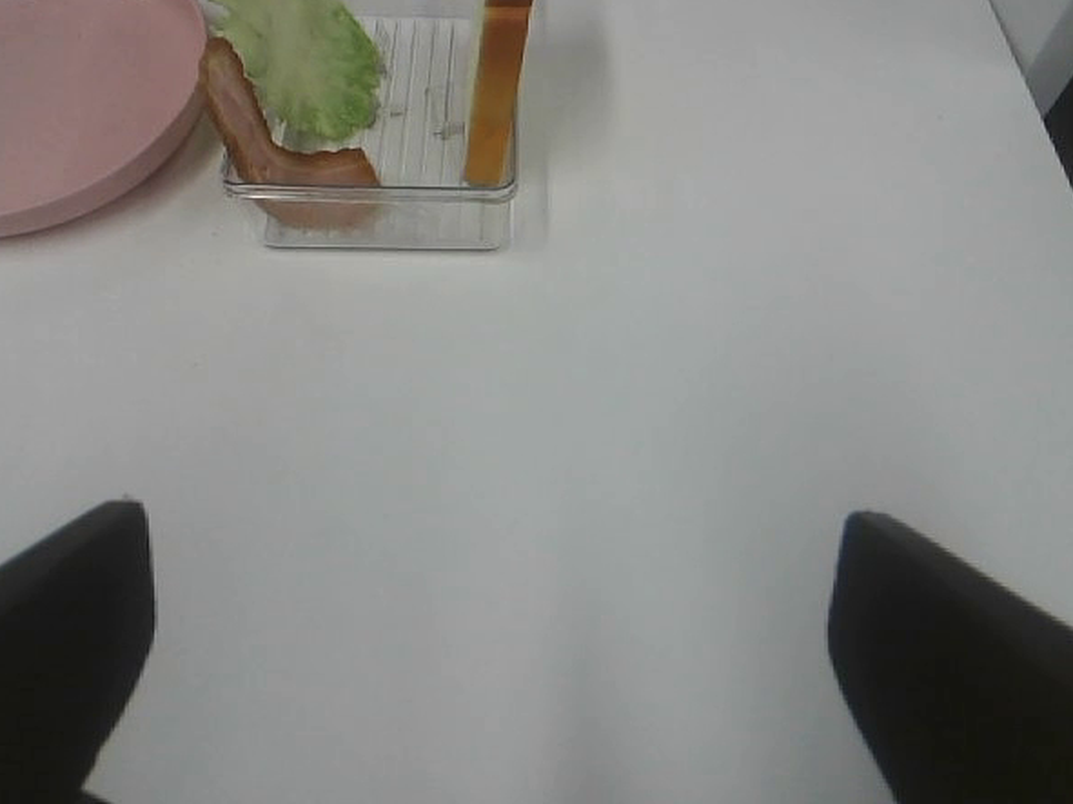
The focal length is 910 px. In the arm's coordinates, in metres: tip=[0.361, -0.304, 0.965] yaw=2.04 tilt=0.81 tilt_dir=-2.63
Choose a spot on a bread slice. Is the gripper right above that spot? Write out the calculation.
Bread slice: pixel (496, 97)
Where the gripper would land: (514, 700)
Gap right in the image ≈ -0.004 m
Gap up in the image ≈ 0.250 m
Image right, in the arm's axes = (cos(yaw), sin(yaw)) = (cos(2.04), sin(2.04)) = (-0.452, 0.892)
Image up, in the arm's axes = (-sin(yaw), cos(yaw)) = (-0.892, -0.452)
Move = gap right * image right + gap up * image up = -0.004 * (-0.452, 0.892) + 0.250 * (-0.892, -0.452) = (-0.221, -0.117) m
New position = tip + move = (0.361, -0.304) + (-0.221, -0.117) = (0.140, -0.421) m
Distance to move = sqrt((-0.221)^2 + (-0.117)^2) = 0.250 m
Lined up (within 0.02 m)? 0.250 >= 0.02, so no
